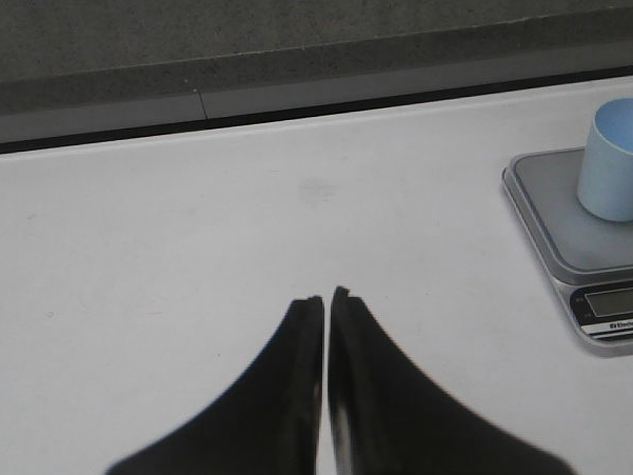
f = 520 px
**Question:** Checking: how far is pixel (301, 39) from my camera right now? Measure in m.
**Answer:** It's 0.568 m away.

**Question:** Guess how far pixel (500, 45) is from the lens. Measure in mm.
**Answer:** Estimated at 576 mm.

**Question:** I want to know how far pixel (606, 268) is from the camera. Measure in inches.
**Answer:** Approximately 16.3 in.

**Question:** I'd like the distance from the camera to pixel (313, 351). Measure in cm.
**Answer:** 9.9 cm from the camera.

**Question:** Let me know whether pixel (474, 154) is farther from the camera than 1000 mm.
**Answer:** no

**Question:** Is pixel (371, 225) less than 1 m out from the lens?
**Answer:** yes

